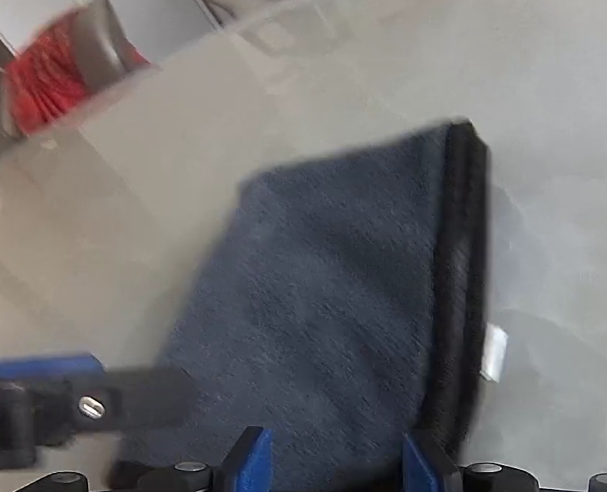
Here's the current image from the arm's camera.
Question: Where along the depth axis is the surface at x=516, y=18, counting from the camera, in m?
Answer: 0.35

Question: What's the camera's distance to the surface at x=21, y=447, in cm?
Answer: 12

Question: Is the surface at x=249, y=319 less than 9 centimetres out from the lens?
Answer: no

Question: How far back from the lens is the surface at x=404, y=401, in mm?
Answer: 168

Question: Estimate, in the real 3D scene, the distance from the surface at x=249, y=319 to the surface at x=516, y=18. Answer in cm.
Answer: 28

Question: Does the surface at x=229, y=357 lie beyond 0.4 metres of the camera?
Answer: no

